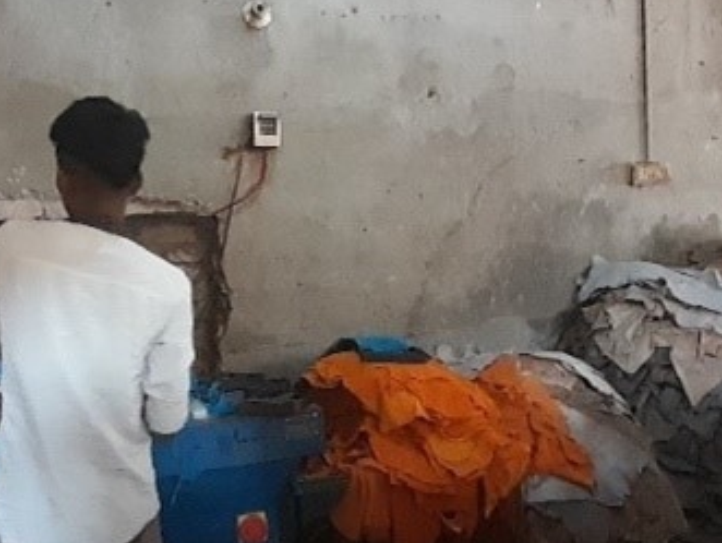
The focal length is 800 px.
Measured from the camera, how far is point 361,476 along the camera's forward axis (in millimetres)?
2350

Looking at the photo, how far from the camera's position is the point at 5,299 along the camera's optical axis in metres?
1.51

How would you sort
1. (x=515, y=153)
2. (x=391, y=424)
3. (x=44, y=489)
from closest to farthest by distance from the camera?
(x=44, y=489) < (x=391, y=424) < (x=515, y=153)

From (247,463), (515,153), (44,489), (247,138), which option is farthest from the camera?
(515,153)

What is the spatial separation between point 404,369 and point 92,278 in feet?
4.31

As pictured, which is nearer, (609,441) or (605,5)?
(609,441)

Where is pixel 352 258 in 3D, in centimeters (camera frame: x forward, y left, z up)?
(325, 4, 5)

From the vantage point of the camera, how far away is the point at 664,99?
3.95m

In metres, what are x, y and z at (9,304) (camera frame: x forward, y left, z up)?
(1.51, 0.69, -0.06)

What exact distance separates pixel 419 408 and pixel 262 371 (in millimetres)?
814

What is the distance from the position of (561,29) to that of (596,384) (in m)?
1.64

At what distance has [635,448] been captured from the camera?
273cm

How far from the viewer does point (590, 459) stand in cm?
262

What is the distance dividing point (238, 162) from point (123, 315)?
5.09ft

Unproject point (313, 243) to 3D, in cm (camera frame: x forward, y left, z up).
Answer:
(317, 20, 11)

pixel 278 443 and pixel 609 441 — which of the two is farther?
pixel 609 441

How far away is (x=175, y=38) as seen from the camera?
2.90m

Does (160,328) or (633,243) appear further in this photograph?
(633,243)

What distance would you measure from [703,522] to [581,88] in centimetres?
190

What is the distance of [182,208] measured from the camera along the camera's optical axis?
9.61 feet

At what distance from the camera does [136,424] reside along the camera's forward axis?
1621 millimetres

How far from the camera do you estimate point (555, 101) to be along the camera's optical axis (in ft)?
12.1

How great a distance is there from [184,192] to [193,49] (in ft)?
1.73
